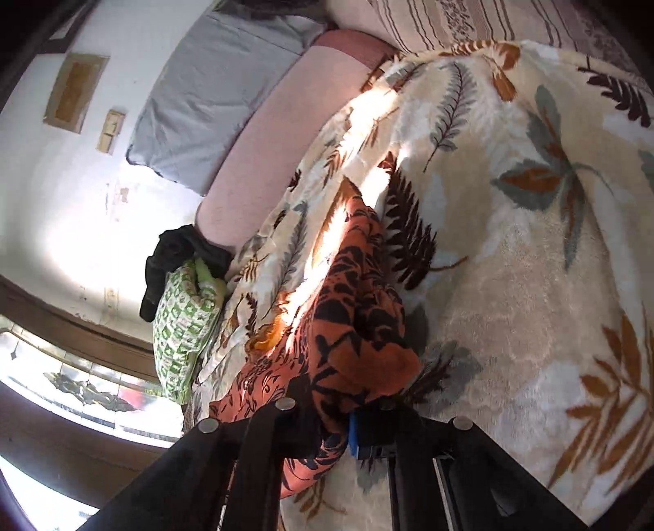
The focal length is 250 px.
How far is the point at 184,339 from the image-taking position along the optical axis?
64.2 cm

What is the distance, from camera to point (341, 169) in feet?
1.378

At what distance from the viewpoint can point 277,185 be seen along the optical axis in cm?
57.3

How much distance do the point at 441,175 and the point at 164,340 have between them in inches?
32.11

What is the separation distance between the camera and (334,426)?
76 mm

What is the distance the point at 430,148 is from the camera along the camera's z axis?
26.1cm

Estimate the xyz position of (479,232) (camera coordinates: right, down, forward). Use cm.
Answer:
(12.7, -4.8, 18.6)

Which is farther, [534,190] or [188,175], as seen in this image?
[188,175]

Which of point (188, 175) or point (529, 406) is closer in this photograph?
point (529, 406)

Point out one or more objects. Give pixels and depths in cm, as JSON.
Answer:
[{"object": "green pillow", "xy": [184, 323], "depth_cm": 62.5}]

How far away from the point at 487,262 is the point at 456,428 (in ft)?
0.513

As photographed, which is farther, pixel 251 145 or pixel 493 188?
pixel 251 145

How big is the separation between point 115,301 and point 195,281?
0.854 metres

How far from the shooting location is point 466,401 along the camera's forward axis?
0.153 meters

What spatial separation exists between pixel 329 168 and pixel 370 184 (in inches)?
6.31

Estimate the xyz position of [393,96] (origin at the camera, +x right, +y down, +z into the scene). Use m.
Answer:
(0.114, -0.356, 0.356)

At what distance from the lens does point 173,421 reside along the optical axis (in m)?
0.997

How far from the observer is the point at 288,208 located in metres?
0.551
